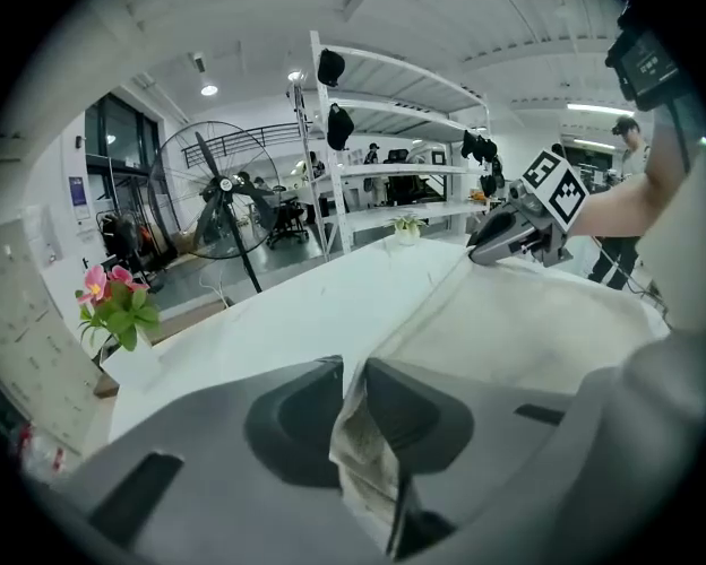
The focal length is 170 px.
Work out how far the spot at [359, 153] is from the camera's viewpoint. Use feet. ~15.6 feet
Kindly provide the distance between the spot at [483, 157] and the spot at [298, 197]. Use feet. ~7.7 feet
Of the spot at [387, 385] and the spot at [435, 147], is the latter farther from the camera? Yes
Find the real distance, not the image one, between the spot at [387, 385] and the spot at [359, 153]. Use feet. ~20.8 feet
